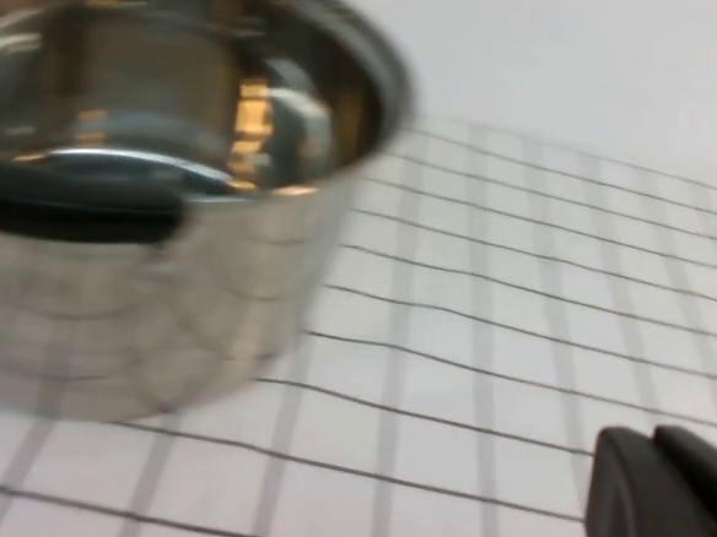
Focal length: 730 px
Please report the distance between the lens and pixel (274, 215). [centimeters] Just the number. 25.5
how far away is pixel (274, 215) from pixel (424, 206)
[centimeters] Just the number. 25.7
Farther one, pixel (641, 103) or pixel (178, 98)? pixel (641, 103)
